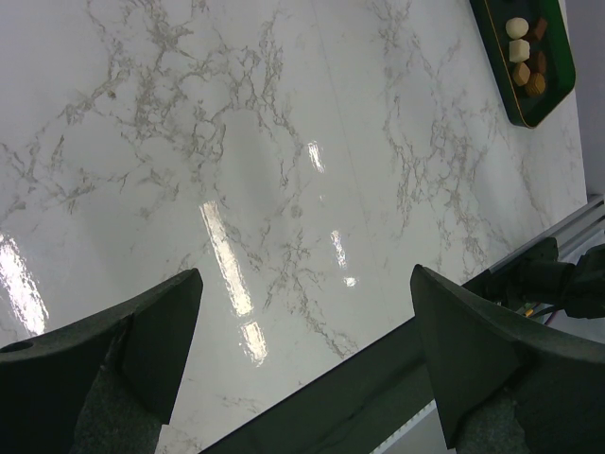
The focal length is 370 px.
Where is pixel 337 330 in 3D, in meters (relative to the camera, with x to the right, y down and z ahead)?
(0.030, 0.106, 0.386)

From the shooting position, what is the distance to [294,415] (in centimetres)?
35.8

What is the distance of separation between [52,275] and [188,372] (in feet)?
0.420

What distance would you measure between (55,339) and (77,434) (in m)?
0.020

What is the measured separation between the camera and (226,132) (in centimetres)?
31.7

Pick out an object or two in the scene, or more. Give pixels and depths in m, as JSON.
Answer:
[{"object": "green tray", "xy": [529, 117], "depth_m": 0.545}]

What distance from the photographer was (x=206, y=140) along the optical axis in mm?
308

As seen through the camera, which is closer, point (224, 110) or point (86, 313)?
point (86, 313)

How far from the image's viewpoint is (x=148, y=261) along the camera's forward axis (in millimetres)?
288

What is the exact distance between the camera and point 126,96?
0.275 meters

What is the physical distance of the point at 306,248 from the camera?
0.363 metres

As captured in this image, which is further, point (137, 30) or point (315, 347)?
point (315, 347)

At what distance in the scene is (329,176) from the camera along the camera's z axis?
0.374 m

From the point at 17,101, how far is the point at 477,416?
308mm

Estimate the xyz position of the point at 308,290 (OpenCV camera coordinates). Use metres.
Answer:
(0.001, 0.061, 0.366)

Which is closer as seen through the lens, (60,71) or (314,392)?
(60,71)

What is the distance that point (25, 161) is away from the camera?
246 mm

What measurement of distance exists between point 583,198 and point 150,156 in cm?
73.0
